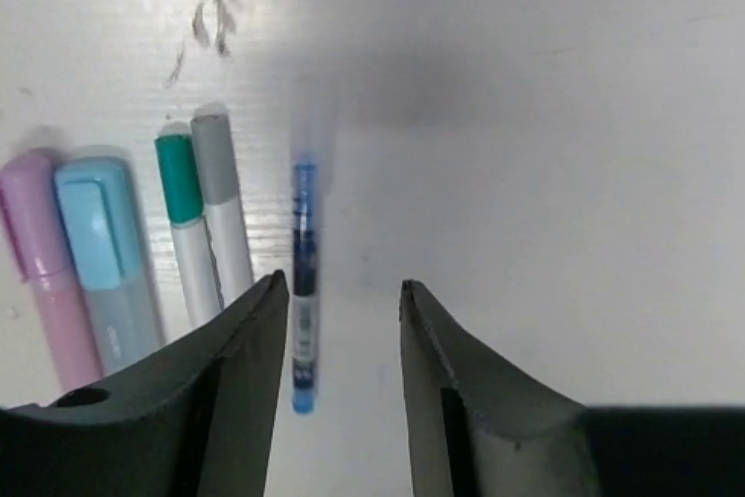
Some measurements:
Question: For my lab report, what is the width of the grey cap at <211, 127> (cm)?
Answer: Somewhere near 1.3 cm.

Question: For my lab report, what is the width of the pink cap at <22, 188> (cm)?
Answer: Somewhere near 1.8 cm.

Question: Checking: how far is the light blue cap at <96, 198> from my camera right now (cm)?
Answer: That's 20.7 cm.

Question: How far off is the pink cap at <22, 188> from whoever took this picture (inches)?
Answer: The pink cap at <22, 188> sits about 7.8 in away.

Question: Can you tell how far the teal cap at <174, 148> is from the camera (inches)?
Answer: Around 8.3 in.

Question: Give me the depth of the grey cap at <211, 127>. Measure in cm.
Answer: Maybe 21.5 cm.

